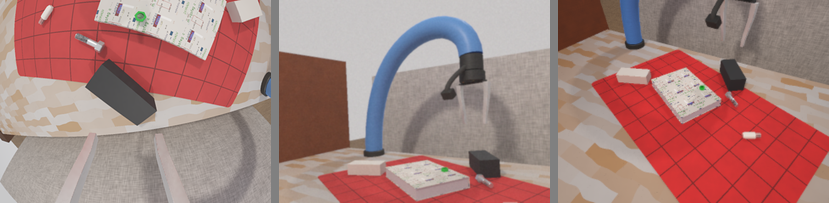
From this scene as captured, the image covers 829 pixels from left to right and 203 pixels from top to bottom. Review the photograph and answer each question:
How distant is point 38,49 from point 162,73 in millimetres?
298

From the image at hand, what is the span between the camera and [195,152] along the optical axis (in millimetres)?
408

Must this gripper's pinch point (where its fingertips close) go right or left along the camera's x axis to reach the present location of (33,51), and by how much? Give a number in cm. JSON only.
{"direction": "left", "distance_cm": 24.6}

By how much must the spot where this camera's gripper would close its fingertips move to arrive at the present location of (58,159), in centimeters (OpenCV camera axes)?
(-44.6, 30.9, 38.8)

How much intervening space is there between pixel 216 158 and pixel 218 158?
1.0 cm

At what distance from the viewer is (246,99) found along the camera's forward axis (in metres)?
0.245

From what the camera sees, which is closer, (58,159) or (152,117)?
(152,117)

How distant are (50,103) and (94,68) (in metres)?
0.186

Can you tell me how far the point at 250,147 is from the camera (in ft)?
1.001

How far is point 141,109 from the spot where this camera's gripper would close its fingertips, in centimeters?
9.7

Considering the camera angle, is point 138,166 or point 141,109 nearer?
point 141,109

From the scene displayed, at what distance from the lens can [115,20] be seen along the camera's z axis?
0.144 m

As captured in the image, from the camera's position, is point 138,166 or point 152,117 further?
point 138,166

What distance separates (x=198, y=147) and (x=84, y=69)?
522 mm

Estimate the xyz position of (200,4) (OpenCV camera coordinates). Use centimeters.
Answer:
(10.9, -16.3, 11.9)

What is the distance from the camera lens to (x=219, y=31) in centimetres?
15.9

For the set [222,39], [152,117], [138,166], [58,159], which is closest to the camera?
[222,39]

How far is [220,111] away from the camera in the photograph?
0.883 ft

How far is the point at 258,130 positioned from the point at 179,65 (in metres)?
0.644

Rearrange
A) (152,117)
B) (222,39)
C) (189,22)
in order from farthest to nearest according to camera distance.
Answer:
(152,117) > (222,39) > (189,22)

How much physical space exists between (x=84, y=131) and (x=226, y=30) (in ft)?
1.532

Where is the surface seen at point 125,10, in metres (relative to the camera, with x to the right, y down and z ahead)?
(-0.016, -0.142, 0.135)

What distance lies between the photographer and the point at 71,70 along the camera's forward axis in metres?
0.215

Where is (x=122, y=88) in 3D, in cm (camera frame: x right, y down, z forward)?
(-2.2, -2.1, 18.5)

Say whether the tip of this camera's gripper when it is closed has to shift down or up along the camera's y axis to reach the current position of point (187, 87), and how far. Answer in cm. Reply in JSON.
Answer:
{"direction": "up", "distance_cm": 6.9}

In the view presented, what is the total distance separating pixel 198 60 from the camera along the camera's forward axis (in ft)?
0.649

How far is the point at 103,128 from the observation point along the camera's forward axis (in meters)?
0.306
